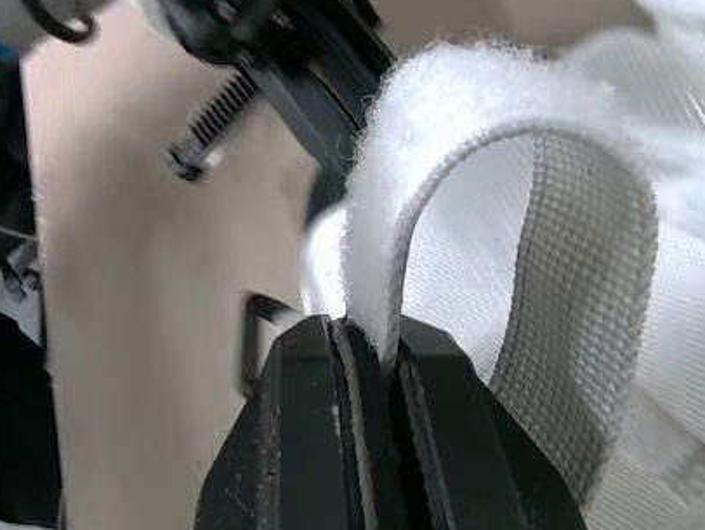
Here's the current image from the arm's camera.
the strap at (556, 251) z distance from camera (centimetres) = 8
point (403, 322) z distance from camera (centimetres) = 8
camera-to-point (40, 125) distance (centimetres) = 38
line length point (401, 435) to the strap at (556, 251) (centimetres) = 3
